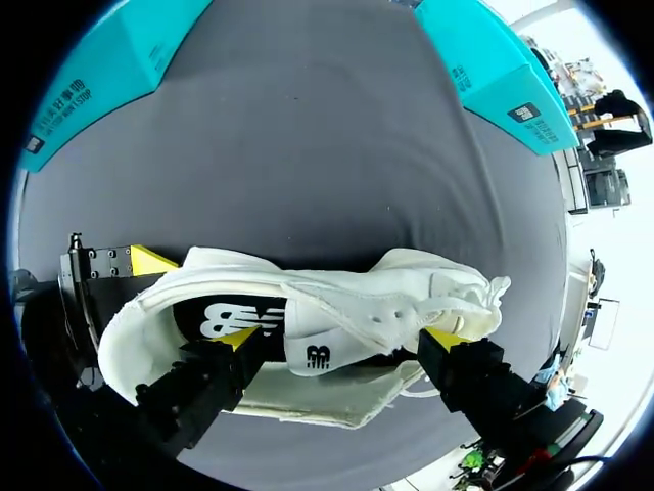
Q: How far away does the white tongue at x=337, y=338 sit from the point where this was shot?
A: Roughly 9.5 centimetres
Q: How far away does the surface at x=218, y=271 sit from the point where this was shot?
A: Roughly 8.8 centimetres
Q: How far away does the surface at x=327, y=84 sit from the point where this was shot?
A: Roughly 16.9 centimetres
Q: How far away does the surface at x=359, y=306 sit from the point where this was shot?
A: Roughly 8.3 centimetres
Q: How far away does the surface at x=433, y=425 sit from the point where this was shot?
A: Roughly 23.1 centimetres
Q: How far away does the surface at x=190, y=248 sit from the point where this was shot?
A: Roughly 13.9 centimetres
